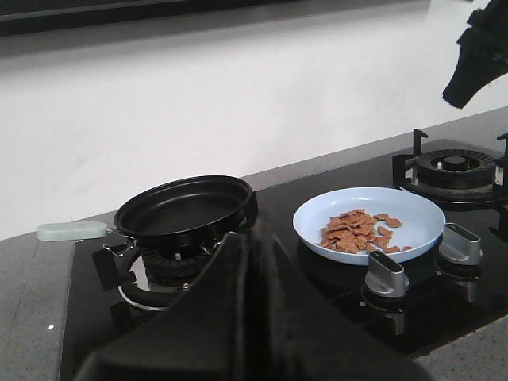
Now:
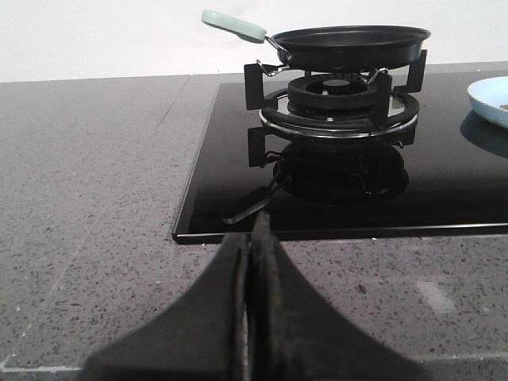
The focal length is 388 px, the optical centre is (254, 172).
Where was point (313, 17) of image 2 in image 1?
[157, 153]
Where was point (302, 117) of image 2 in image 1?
[159, 287]
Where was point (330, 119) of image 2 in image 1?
[186, 286]
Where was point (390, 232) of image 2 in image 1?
out of view
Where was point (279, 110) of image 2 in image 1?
[137, 282]
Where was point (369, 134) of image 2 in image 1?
hidden
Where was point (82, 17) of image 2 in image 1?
out of view
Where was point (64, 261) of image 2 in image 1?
out of view
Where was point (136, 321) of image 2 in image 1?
out of view
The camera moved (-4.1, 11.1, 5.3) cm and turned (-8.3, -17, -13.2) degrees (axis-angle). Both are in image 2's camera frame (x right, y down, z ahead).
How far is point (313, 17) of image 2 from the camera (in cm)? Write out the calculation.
Match in image 1: (157, 153)
Lens distortion: small
Without the rotation = (157, 153) rotated by (8.3, 17, 13.2) degrees = (286, 89)
Disparity in y = 89 - 17 = 72 px
Pixels from centre = 89 - 172 = -83 px
Depth = (focal length · move down - pixels from centre · move ahead) / disparity = (388 · 11.1 - (-83) · 5.3) / 72 = (4306.8 - (-439.9)) / 72 = 4746.7 / 72 = 65.9 cm
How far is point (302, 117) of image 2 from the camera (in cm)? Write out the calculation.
Match in image 1: (159, 287)
Lens distortion: small
Without the rotation = (159, 287) rotated by (8.3, 17, 13.2) degrees = (260, 215)
Disparity in y = 215 - 117 = 98 px
Pixels from centre = 215 - 172 = 43 px
Depth = (focal length · move down - pixels from centre · move ahead) / disparity = (388 · 11.1 - 43 · 5.3) / 98 = (4306.8 - 227.9) / 98 = 4078.9 / 98 = 41.6 cm
